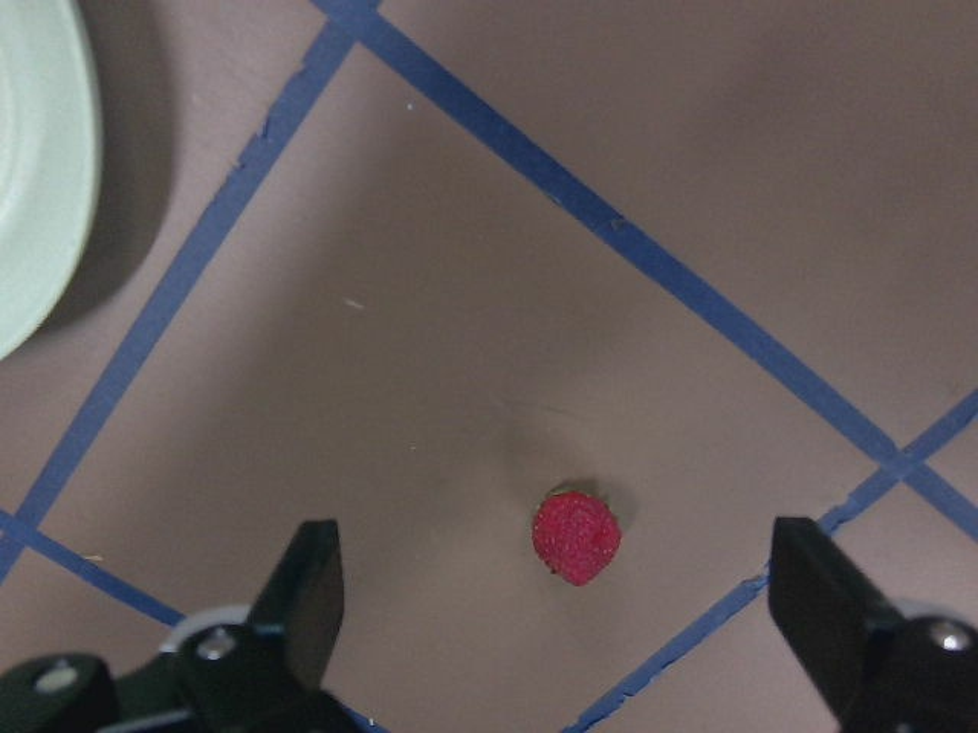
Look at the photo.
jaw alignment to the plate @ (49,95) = left: 6 in, up: 4 in
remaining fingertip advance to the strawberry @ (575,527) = 3 in
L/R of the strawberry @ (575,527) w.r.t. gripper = right
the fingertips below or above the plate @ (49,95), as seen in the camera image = below
